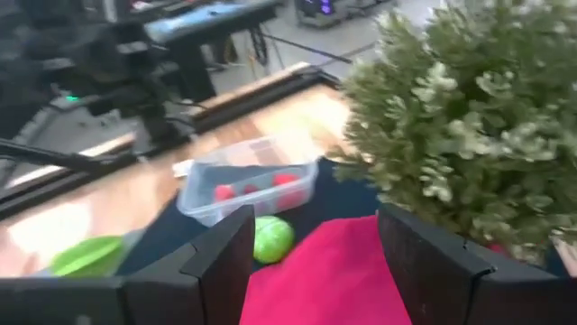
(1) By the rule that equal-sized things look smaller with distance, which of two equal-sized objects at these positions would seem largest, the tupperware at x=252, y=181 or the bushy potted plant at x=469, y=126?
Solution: the bushy potted plant
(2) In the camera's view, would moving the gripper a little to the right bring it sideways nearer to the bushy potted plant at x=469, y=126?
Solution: yes
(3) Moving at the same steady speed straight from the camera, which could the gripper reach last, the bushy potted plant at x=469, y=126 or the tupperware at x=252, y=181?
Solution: the tupperware
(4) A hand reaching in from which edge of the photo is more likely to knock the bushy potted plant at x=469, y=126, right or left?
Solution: right
